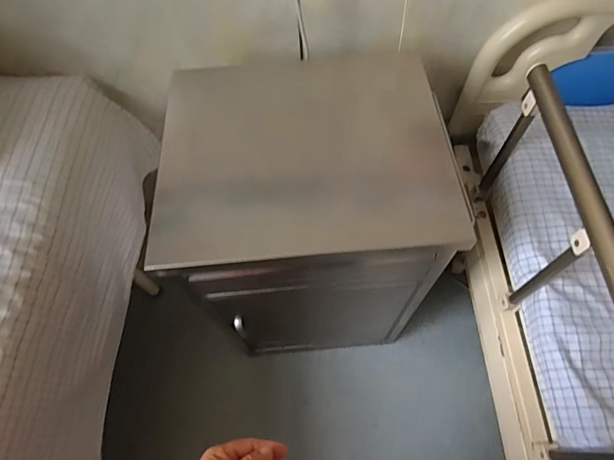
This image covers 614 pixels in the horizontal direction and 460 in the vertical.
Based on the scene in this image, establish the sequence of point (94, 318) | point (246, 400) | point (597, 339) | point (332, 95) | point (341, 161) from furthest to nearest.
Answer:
point (246, 400), point (341, 161), point (332, 95), point (94, 318), point (597, 339)

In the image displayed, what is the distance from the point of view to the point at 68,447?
26.93 inches

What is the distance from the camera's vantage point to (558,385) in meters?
0.619

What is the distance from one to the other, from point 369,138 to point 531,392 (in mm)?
614

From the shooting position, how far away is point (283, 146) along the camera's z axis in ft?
2.995

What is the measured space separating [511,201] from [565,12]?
38.0 centimetres

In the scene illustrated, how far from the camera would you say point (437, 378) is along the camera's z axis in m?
1.146

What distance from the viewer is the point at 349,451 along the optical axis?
1.079m

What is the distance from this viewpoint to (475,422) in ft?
3.611

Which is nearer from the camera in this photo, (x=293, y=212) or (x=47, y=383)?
(x=47, y=383)

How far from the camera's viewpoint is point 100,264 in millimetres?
798

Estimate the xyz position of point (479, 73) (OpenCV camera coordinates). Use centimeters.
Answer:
(37.8, -34.3, 84.3)

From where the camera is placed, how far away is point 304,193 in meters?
0.993

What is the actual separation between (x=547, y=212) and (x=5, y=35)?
1176 millimetres

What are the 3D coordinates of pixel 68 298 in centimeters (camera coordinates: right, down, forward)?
(-42.6, 12.2, 71.4)

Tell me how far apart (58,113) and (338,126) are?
1.921ft

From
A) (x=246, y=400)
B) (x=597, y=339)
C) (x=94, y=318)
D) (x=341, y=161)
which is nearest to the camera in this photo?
(x=597, y=339)

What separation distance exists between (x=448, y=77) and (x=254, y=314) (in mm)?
770

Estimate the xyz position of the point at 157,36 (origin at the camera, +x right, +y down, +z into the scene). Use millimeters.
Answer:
(-302, -392, 792)

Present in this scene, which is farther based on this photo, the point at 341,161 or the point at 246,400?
the point at 246,400

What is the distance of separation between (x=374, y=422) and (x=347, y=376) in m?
0.141

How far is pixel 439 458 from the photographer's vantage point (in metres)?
1.060

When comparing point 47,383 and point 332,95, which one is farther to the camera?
point 332,95
